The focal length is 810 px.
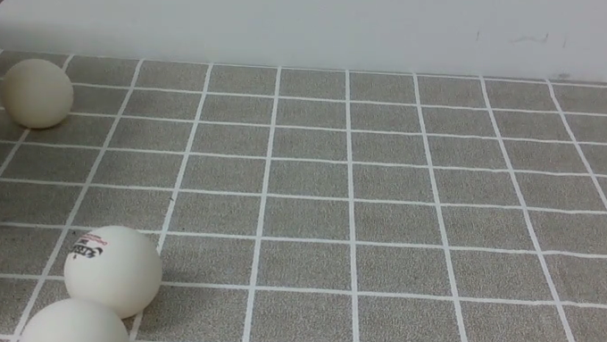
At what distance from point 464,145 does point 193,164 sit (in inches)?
6.64

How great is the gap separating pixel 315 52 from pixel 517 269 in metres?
0.244

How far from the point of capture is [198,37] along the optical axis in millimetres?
577

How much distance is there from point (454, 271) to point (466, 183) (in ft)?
0.275

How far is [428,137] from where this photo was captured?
51.2cm

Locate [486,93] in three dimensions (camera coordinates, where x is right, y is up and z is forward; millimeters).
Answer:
(128, 54, 569)

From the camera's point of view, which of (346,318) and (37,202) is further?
(37,202)

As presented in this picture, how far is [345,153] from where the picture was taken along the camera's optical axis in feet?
1.614

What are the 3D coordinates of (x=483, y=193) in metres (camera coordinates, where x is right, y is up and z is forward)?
(0.103, -0.013, 0.460)

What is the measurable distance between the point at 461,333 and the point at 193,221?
15.2 cm

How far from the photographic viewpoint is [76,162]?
1.533 feet

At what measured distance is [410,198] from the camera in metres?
0.453

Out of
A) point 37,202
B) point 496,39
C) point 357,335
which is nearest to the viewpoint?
point 357,335

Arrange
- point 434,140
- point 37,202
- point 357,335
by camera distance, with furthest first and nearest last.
1. point 434,140
2. point 37,202
3. point 357,335

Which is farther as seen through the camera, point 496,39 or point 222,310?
point 496,39

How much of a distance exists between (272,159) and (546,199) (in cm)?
16.0

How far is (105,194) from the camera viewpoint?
0.442 metres

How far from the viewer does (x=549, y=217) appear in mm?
443

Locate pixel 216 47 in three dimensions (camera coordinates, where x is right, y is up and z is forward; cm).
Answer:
(-6.2, 8.7, 58.1)

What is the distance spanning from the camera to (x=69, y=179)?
17.80 inches

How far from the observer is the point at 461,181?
470mm

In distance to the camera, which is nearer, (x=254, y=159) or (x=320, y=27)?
(x=254, y=159)

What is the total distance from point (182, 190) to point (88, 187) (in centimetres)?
5.1
